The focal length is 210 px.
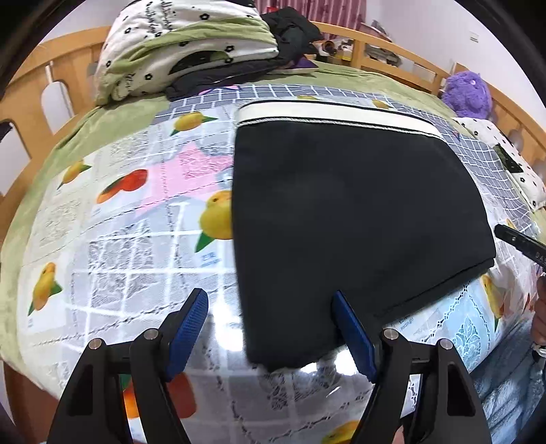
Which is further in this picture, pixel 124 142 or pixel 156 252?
pixel 124 142

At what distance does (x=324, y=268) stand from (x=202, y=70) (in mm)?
611

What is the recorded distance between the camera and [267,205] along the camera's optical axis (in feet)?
0.541

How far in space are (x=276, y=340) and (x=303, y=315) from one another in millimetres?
22

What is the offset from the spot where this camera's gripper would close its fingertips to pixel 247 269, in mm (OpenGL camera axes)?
(-14, 14, -6)

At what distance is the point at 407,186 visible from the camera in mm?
175

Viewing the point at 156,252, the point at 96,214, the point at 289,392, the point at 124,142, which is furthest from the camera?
the point at 124,142

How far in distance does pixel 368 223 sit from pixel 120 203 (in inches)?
10.25

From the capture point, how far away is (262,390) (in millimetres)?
112

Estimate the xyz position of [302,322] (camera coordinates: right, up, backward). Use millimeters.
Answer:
(19, -50, -115)

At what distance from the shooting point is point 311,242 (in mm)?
143

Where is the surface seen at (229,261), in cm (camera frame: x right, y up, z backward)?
(-3.2, -1.9, -16.6)

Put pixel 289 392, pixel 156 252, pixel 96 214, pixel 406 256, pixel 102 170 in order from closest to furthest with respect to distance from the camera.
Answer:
1. pixel 289 392
2. pixel 406 256
3. pixel 156 252
4. pixel 96 214
5. pixel 102 170

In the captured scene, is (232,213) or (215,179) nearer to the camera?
(232,213)

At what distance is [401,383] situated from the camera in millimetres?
45

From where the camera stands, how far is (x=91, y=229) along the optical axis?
17.8 centimetres

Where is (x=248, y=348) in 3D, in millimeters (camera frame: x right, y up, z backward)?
(-12, -66, -112)

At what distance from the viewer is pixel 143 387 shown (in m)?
0.045

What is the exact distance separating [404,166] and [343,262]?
149 millimetres

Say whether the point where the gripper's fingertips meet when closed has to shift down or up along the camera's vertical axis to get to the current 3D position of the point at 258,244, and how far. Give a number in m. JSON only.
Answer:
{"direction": "up", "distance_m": 0.030}

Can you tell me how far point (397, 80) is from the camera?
2.695 ft

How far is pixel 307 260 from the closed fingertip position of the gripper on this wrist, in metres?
0.033

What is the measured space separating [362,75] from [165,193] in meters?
1.014

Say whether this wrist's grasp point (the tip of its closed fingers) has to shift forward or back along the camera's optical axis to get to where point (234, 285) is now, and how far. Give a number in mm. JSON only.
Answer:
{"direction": "forward", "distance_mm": 23}

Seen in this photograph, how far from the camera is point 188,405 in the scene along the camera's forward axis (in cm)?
10.2

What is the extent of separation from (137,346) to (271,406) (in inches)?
3.85

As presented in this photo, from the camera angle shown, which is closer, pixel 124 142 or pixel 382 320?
pixel 382 320
